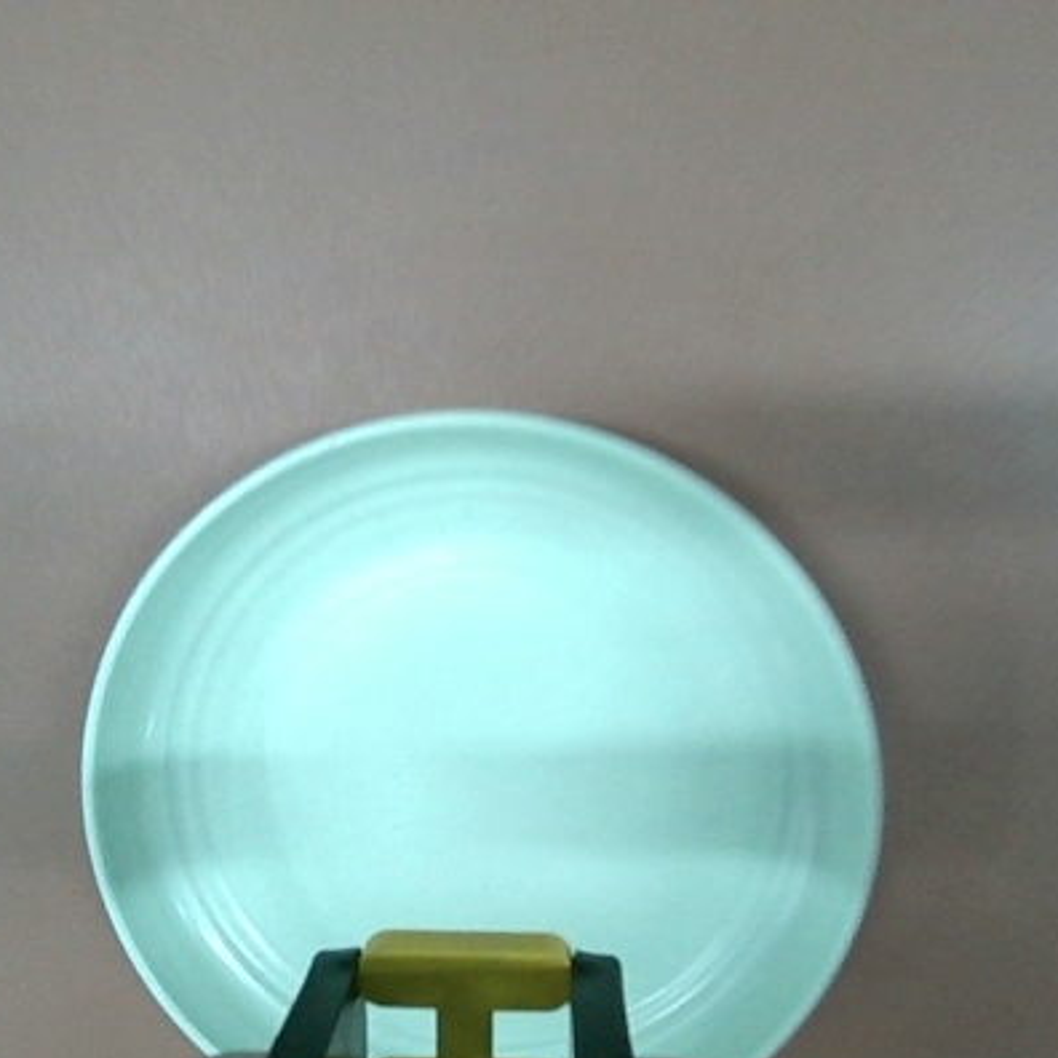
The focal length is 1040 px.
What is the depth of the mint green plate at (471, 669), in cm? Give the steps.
Actual size ≈ 19.5 cm
Edge pixels: (88, 716), (878, 761)
Apparent size = √((878 − 88)² + (761 − 716)²) = 791 px
Distance from the camera = focal length × actual size / apparent size = 1040 × 19.5 / 791 = 25.6 cm
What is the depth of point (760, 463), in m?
0.261
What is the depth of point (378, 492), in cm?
25.6
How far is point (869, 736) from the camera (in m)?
0.248
